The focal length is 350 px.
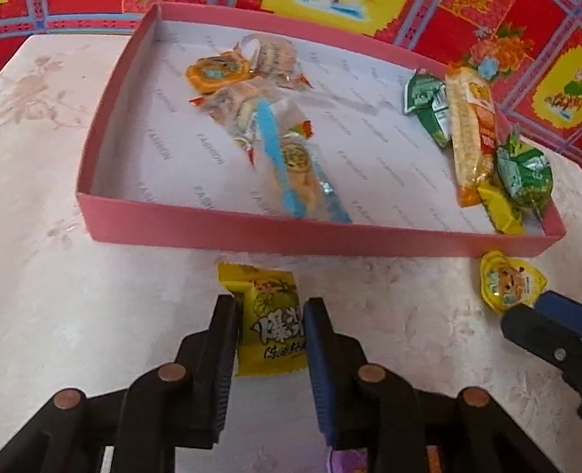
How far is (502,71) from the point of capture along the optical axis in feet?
0.845

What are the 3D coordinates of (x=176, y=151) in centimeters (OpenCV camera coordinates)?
(-5.6, -4.2, 16.1)

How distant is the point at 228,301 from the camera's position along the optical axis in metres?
0.113

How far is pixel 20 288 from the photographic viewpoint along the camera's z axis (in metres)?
0.107

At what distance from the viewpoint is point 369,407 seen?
0.075 m

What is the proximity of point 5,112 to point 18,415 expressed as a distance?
162 mm

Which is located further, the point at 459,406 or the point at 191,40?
the point at 191,40

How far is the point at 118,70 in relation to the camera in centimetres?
14.2

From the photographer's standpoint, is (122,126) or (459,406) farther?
(122,126)

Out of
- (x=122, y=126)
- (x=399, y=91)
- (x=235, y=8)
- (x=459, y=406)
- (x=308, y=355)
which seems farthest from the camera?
(x=399, y=91)

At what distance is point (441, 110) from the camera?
21.9 cm

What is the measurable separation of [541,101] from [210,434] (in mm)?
409

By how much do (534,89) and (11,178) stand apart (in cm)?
43.4

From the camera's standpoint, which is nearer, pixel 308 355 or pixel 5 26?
pixel 308 355

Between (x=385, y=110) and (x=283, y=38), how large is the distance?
0.299 feet

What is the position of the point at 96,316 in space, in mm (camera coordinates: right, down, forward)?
(-73, 31, 114)

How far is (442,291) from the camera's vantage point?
0.552 feet

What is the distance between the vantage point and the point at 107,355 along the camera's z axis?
0.109 m

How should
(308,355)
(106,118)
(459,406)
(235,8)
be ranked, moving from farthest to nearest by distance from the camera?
1. (235,8)
2. (106,118)
3. (308,355)
4. (459,406)

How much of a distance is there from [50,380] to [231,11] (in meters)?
0.239

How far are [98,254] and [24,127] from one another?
9.5cm

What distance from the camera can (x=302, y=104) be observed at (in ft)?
0.680

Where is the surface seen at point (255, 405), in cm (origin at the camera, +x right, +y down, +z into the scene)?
(-1.2, 6.3, 11.7)
